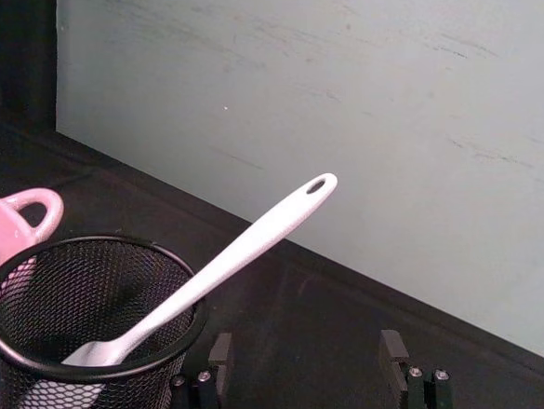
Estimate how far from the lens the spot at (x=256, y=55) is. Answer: 68.7 centimeters.
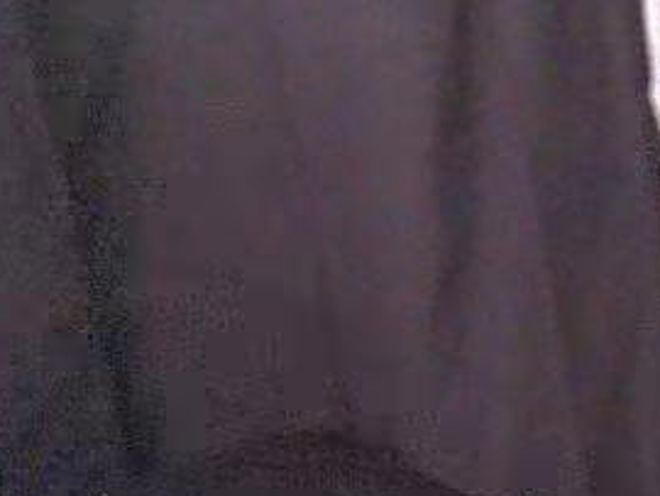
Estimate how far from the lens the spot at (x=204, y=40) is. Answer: 78.1 centimeters.
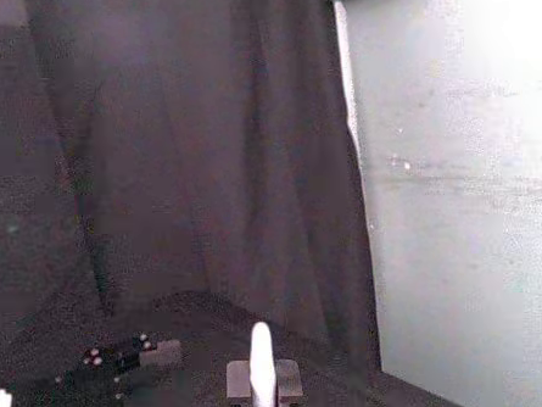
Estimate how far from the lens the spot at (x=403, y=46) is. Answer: 78.3 centimeters.
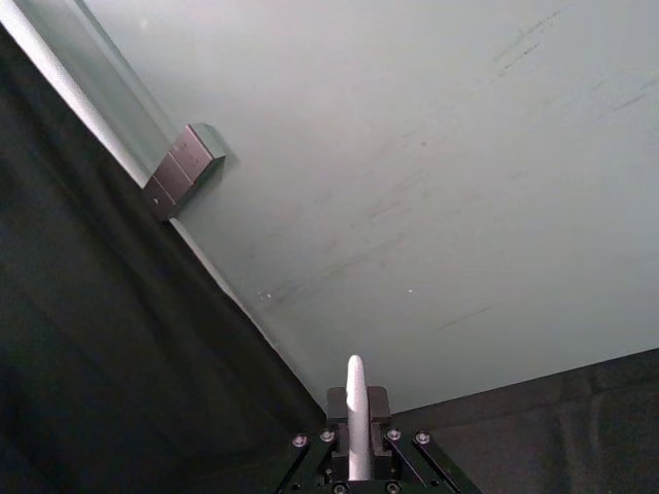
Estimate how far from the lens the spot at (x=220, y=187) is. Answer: 89.5 centimeters.
